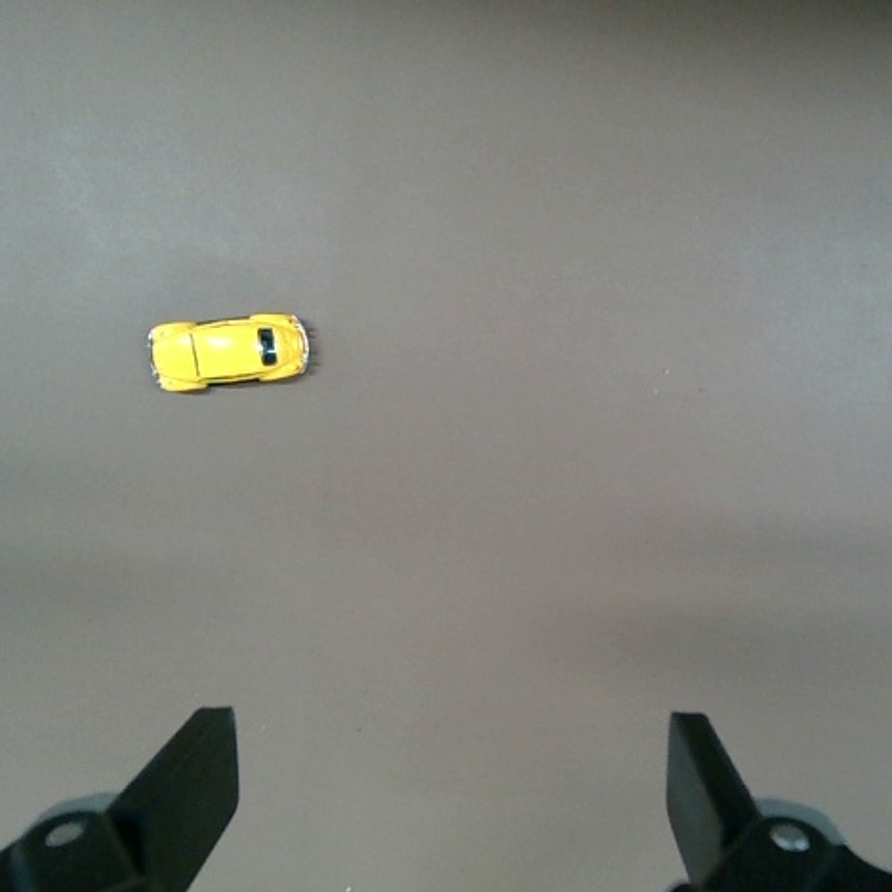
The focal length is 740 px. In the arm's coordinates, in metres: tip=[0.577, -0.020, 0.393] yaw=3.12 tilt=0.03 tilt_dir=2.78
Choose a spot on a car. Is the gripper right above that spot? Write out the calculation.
Car: at (260, 347)
Going straight down, the gripper lands at: (471, 474)
Error right in the image ≈ -0.140 m
Error up in the image ≈ 0.094 m
Image right, in the arm's axes = (cos(yaw), sin(yaw)) = (cos(3.12), sin(3.12)) = (-1.000, 0.022)
Image up, in the arm's axes = (-sin(yaw), cos(yaw)) = (-0.022, -1.000)
Move = error right · image right + error up · image up = -0.140 · (-1.000, 0.022) + 0.094 · (-0.022, -1.000) = (0.138, -0.097) m
Target = tip + move = (0.577, -0.020) + (0.138, -0.097) = (0.715, -0.117) m
Length of the move = √(0.138² + (-0.097)²) = 0.169 m
Lined up (within 0.02 m)? 0.169 ≥ 0.02, so no
